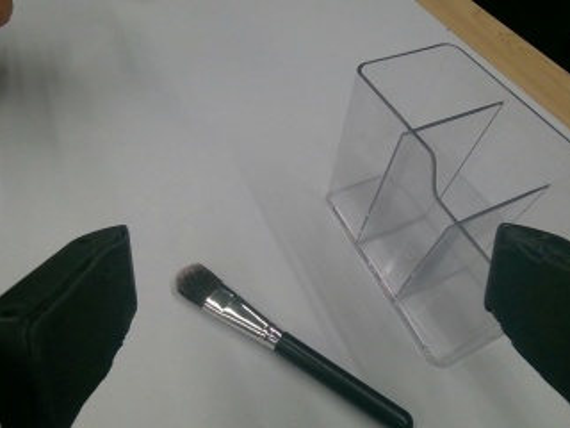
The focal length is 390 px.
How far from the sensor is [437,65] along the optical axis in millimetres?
205

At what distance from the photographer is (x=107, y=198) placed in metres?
0.257

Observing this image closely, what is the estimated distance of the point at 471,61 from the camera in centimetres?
19.7

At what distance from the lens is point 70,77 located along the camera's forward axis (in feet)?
1.058

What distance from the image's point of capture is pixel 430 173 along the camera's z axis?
160 mm

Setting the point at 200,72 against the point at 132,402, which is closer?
the point at 132,402

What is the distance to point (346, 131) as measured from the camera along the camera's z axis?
0.214 m

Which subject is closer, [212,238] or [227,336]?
[227,336]

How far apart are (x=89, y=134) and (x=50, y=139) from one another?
0.028 metres

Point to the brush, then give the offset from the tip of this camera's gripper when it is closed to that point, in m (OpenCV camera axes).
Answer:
(273, 336), offset (-0.012, 0.058, 0.093)

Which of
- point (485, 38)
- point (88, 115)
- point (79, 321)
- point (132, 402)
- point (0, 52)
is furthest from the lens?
point (485, 38)

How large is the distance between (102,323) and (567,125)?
16.68 inches

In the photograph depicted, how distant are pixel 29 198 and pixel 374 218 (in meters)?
0.223

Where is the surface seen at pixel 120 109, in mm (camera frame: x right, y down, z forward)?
(-132, -83, 306)

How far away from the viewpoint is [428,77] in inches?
8.18

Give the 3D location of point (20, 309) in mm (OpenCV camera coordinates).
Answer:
(-39, 14, 56)

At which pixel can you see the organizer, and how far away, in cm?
(449,222), 16.0 cm

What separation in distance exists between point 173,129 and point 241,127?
0.172ft

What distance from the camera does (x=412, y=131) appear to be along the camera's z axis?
164 mm
